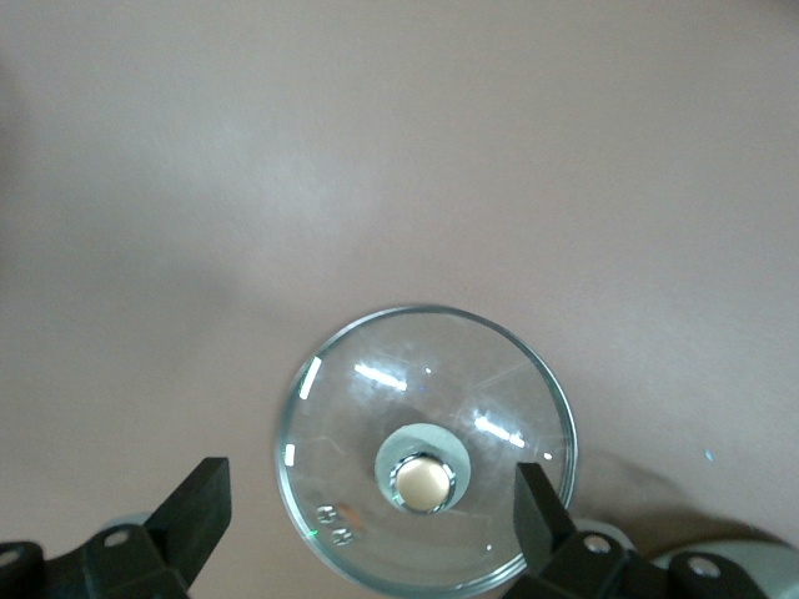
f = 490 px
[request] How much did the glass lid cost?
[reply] I can't tell its price from a photo.
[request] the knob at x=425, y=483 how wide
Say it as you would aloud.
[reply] Four centimetres.
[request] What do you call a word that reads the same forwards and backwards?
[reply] A palindrome.
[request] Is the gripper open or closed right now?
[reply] It's open.
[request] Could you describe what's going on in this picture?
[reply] A round, clear glass lid with a knob in its center rests on a smooth, pale beige-grey surface. Two dark gripper fingers reach in from the bottom of the view, and bright lights reflect off the glass.
